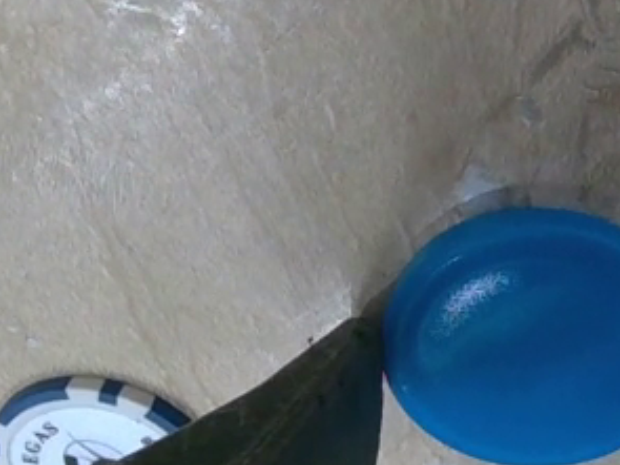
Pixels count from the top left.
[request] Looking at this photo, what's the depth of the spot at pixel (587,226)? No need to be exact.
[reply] 5in
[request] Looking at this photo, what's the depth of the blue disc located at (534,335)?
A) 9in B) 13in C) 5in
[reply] C
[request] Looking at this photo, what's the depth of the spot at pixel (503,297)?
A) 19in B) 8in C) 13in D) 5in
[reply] D
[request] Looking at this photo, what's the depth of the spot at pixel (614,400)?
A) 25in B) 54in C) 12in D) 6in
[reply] D
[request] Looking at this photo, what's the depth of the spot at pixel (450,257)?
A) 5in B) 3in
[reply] A
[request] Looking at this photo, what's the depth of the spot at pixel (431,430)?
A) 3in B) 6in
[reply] B
